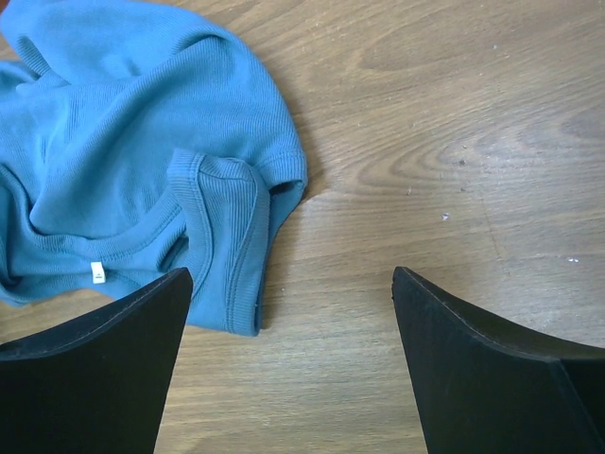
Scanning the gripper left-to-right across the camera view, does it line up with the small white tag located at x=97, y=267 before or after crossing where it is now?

Before.

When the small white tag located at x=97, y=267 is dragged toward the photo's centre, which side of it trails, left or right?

Left.

